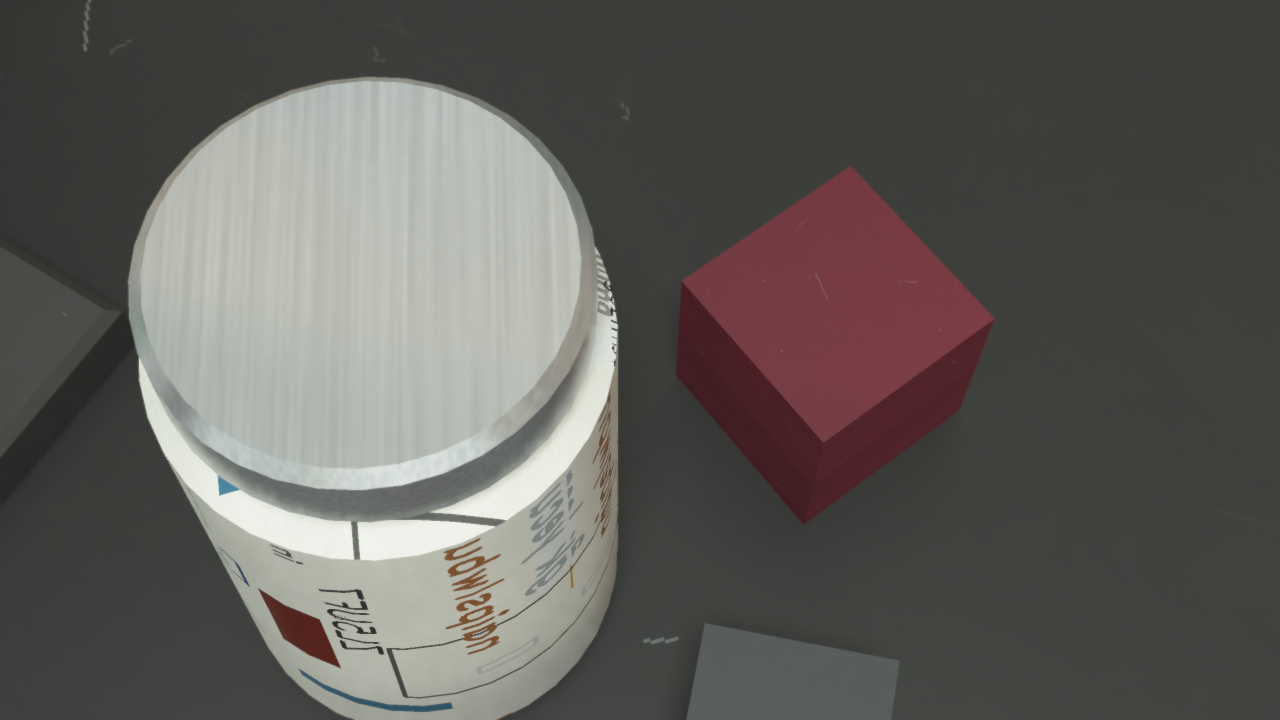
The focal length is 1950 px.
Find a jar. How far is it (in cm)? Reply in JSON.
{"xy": [389, 392], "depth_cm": 24.3}
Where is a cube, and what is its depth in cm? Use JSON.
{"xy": [828, 342], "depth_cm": 33.1}
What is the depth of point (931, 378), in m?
0.336
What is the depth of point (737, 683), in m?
0.311
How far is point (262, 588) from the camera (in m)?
0.282
